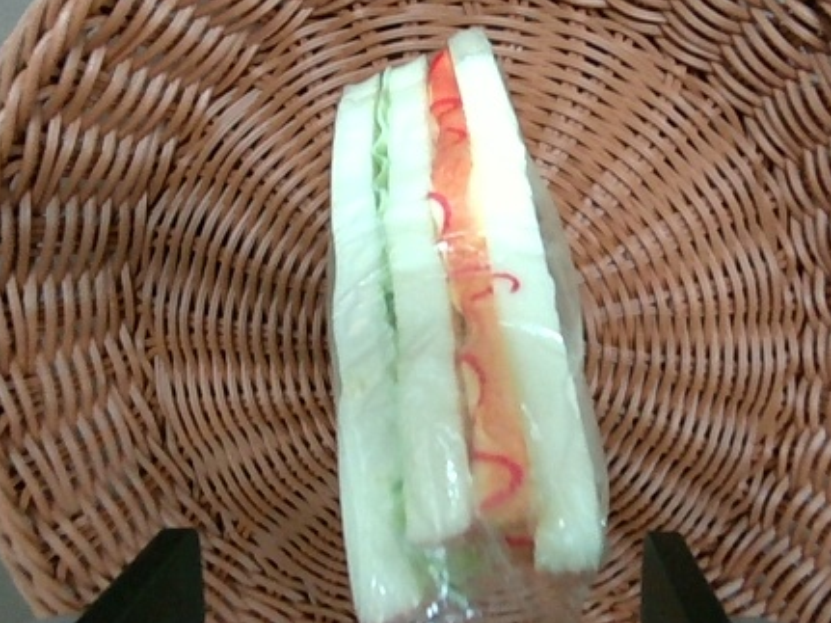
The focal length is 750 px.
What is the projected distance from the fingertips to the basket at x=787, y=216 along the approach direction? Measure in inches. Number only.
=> 3.4
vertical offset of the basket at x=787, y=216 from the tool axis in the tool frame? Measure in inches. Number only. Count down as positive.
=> -2.6
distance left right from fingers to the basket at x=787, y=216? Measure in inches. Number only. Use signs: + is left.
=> -4.3
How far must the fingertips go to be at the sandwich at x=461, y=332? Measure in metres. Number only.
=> 0.048
